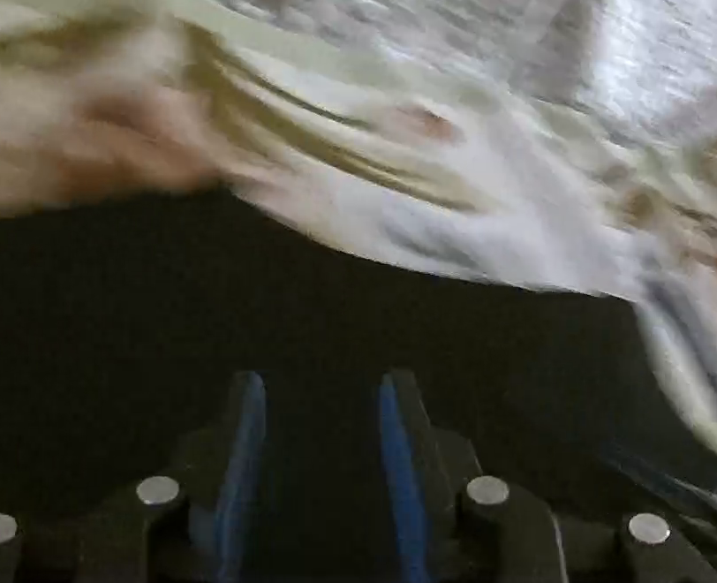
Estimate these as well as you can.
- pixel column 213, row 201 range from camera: 24 centimetres
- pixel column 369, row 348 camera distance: 24 centimetres
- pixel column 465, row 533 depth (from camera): 8 centimetres
